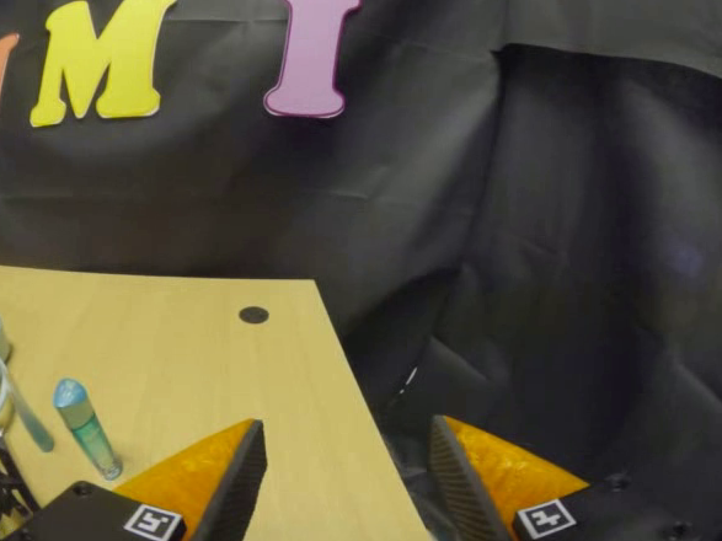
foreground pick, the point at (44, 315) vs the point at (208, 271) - the point at (44, 315)
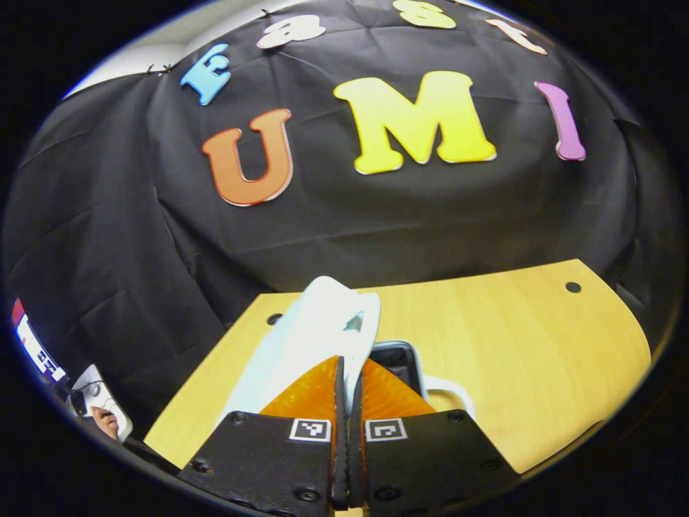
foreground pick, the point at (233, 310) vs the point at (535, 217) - the point at (535, 217)
